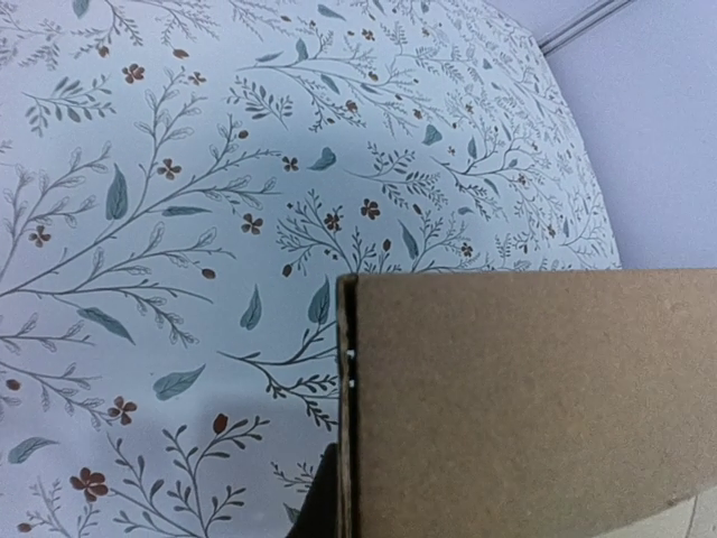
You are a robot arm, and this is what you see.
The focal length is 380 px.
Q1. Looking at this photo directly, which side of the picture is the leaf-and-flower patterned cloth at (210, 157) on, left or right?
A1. left

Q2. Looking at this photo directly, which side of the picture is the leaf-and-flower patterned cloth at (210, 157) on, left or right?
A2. left

